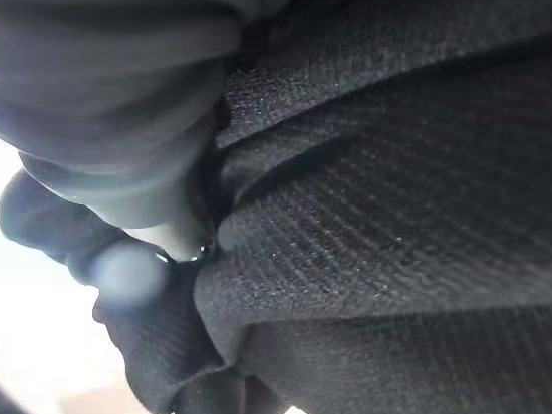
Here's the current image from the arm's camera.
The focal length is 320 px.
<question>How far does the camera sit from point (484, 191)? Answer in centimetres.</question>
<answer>4.7 cm.</answer>
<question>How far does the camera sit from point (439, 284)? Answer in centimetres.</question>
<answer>5.3 cm.</answer>
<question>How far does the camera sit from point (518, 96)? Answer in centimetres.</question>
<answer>4.6 cm.</answer>
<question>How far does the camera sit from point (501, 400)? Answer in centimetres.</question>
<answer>5.3 cm.</answer>
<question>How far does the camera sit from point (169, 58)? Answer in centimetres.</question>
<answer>4.6 cm.</answer>
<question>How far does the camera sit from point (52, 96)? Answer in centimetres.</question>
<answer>4.6 cm.</answer>
